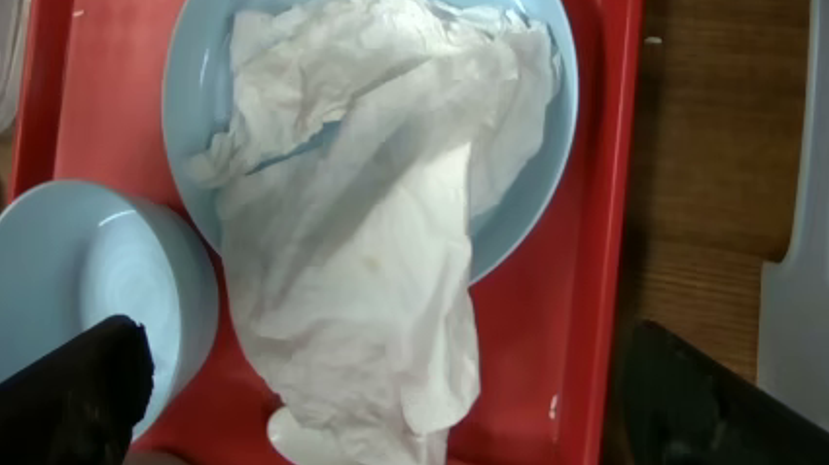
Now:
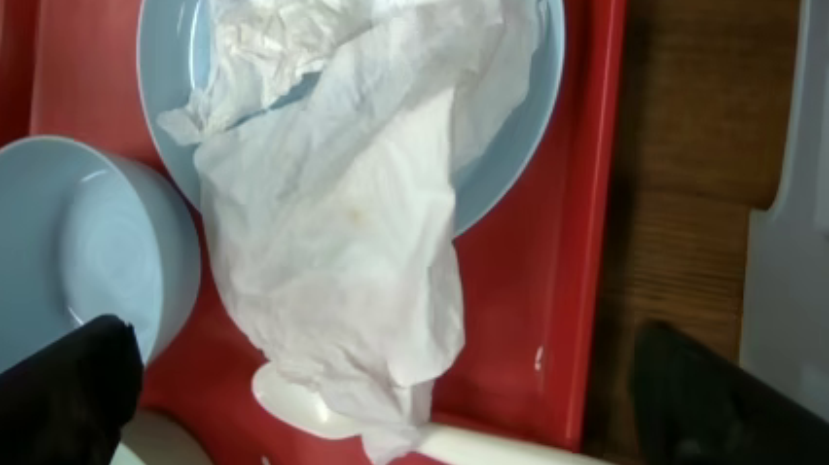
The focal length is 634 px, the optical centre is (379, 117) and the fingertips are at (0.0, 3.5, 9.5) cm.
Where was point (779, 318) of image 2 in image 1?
[793, 372]
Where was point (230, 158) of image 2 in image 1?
[250, 202]
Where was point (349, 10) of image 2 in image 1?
[368, 61]
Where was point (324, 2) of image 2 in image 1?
[344, 53]
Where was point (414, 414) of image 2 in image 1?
[429, 462]
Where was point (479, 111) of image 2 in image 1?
[495, 163]
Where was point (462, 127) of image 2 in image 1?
[478, 178]
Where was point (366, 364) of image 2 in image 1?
[382, 411]
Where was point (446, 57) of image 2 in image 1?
[463, 110]
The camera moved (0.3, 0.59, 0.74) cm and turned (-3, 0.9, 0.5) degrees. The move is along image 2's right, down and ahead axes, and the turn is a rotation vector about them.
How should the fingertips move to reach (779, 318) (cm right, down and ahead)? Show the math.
Match in image 1: (793, 372)
Lens distortion: small, but the point shifts too little to triangulate reliably
Estimated depth ~ 19.8 cm
Right of the camera ~ 12.7 cm
Down from the camera ~ 6.4 cm
Offset = (right, down, depth) - fingertips = (12.7, 6.4, 19.8) - (0.0, 3.5, 9.5) = (12.7, 2.9, 10.3) cm
Between the fingers? no
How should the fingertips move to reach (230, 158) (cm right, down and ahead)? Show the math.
Match in image 1: (250, 202)
Lens distortion: small
With the camera's turn undone = (250, 202) rotated by (3, -0.9, -0.5) degrees = (241, 170)
Parallax in y = 170 - 158 = 12 px
Pixels from centre = 170 - 117 = 53 px
Depth = (focal length * move down - pixels from centre * move ahead) / parallax = (634 * 0.59 - 53 * 0.74) / 12 = (374.06 - 39.22) / 12 = 334.84 / 12 = 27.9 cm
Right of the camera = (x - centre x) * depth / focal length = (230 - 379) * 27.9 / 634 = -6.6 cm
Down from the camera = (y - centre y) * depth / focal length = (158 - 117) * 27.9 / 634 = 1.8 cm
Offset = (right, down, depth) - fingertips = (-6.6, 1.8, 27.9) - (0.0, 3.5, 9.5) = (-6.6, -1.7, 18.4) cm
Between the fingers? no
